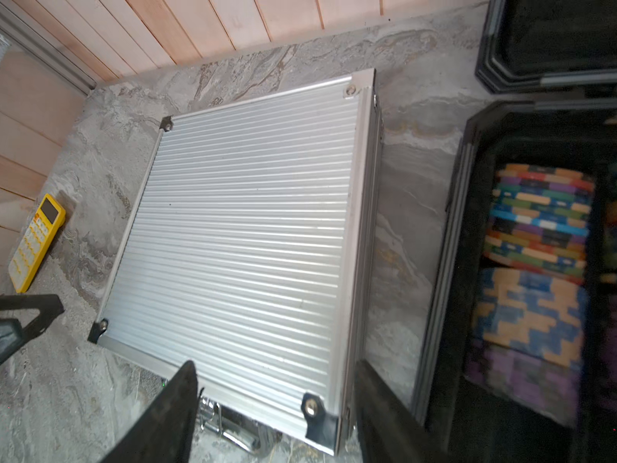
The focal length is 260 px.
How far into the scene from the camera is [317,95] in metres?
0.189

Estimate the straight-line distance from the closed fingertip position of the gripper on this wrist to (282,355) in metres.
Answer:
0.049

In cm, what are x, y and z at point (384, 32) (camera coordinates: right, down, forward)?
(7.5, -18.7, 27.0)

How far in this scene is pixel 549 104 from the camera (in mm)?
152

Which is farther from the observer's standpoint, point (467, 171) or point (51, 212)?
point (51, 212)

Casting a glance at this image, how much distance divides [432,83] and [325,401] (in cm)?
24.1

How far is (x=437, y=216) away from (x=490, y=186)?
47mm

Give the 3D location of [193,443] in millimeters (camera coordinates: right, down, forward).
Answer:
(-96, 163, 205)

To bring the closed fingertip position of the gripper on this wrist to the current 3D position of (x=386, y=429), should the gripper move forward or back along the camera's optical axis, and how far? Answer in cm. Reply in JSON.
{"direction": "back", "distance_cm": 2.6}

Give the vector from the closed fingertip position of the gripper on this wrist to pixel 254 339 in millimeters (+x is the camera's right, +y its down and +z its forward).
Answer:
(-21, 9, 54)

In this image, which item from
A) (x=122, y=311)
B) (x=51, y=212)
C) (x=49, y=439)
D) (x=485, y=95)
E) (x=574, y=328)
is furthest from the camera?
(x=51, y=212)

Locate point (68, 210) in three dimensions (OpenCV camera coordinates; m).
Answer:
(-0.408, -0.032, 0.391)

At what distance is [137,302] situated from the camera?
18.6 centimetres

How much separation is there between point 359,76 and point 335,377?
174mm

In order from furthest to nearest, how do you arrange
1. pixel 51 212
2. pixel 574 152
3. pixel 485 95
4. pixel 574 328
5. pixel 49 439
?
pixel 51 212 > pixel 49 439 > pixel 485 95 > pixel 574 152 > pixel 574 328

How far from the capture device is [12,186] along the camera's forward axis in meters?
0.431

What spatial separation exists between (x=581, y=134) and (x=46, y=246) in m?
0.602

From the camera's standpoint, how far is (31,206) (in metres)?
0.455

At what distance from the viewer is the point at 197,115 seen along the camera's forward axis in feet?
0.768

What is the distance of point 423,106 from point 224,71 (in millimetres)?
272

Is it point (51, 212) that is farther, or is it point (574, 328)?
point (51, 212)

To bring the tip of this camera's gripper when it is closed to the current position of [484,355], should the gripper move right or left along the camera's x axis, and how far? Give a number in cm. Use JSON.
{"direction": "right", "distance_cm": 9.3}

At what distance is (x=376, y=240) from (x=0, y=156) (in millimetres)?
673

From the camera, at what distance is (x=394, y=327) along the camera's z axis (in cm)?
18.6

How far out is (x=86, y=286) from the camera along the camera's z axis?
12.39 inches

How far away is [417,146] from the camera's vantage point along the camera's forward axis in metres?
0.220

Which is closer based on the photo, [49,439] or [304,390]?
[304,390]
